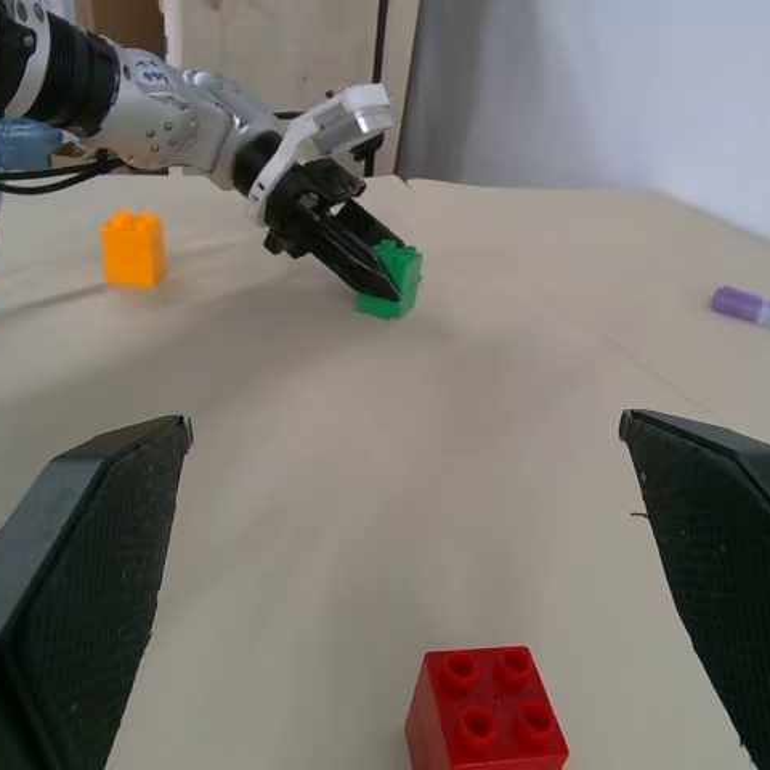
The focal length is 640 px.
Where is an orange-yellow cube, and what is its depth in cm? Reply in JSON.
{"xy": [130, 239], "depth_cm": 39.3}
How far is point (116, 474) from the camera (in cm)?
7.4
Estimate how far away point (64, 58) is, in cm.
32.0
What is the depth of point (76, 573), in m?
0.063
